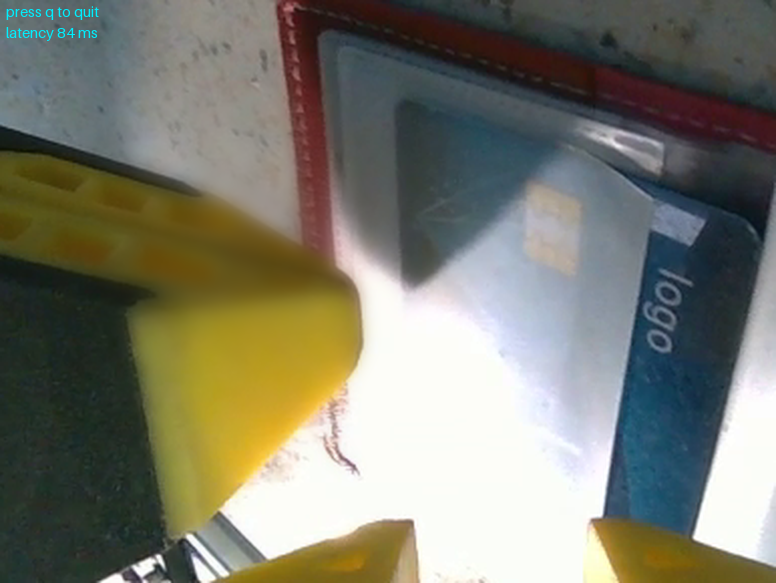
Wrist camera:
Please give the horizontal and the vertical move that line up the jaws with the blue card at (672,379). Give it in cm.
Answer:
right: 2.1 centimetres, up: 1.7 centimetres
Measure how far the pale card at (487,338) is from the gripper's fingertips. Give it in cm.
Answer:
3.5 centimetres
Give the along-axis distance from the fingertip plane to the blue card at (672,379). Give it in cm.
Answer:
1.2 centimetres
